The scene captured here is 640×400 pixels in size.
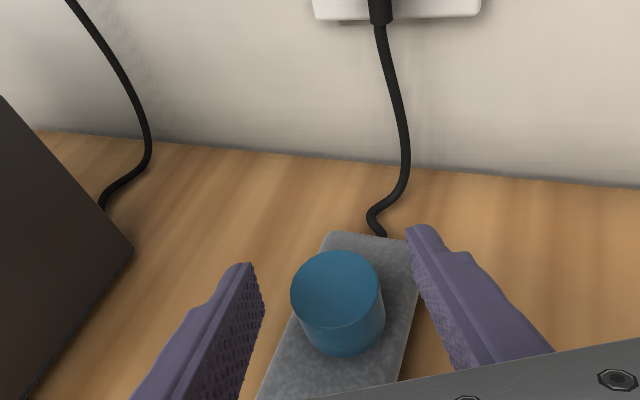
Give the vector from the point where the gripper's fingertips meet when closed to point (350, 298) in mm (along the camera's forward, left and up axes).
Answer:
(1, -7, -12)

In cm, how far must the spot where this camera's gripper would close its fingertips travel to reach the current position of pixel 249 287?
3.6

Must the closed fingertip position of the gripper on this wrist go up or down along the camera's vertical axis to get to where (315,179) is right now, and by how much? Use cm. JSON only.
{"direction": "up", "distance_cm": 4.4}

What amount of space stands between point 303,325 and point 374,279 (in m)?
0.037

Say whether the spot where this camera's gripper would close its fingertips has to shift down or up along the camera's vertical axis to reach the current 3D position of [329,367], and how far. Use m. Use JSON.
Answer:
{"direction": "down", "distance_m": 0.046}

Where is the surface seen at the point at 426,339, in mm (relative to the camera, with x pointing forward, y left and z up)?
(216, -53, -70)

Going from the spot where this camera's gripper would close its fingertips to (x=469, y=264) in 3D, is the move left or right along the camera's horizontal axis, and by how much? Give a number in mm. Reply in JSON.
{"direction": "right", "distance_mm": 39}

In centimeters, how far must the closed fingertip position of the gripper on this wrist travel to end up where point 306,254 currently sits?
8.5

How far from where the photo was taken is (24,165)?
0.718 feet

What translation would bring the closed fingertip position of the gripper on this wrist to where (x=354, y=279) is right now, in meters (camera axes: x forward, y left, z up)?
(0.007, -0.010, -0.005)

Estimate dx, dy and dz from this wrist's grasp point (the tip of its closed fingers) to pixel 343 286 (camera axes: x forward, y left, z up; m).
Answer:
(0.005, -0.005, -0.008)

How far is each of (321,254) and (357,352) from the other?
0.047m

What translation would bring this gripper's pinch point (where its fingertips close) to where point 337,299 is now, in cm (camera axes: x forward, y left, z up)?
(0.2, -0.2, -1.3)

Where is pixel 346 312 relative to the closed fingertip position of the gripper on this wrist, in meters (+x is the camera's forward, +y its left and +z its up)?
(-0.003, -0.006, -0.017)

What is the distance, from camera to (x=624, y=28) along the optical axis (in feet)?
0.637

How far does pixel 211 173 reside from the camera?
0.339 meters

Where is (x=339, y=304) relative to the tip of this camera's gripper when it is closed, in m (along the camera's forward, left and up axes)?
(0.000, -0.003, -0.014)

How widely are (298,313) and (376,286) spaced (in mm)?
35

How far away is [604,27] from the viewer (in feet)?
0.645

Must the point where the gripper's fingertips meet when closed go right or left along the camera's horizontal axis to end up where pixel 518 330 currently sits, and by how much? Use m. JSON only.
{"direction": "right", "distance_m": 0.037}
